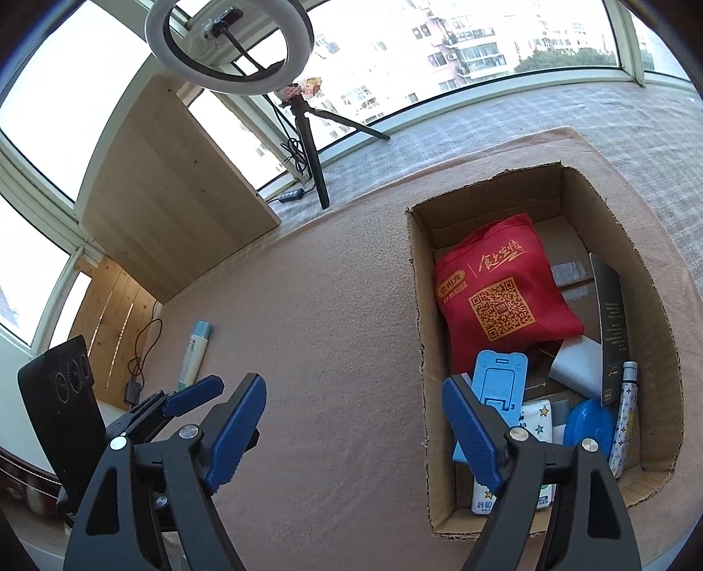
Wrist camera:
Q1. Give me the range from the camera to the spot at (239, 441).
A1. ~8.1 centimetres

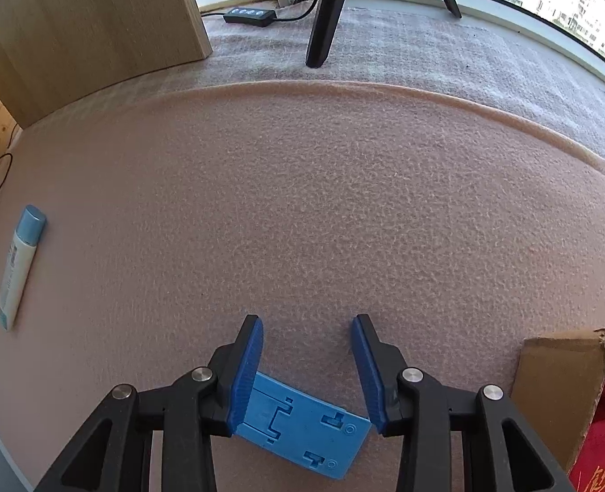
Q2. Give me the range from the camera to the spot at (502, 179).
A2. ~13.0 centimetres

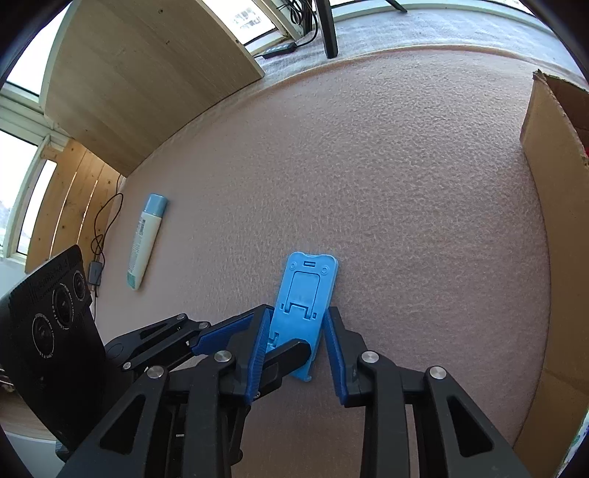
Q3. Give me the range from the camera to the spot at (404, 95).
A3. ~13.9 centimetres

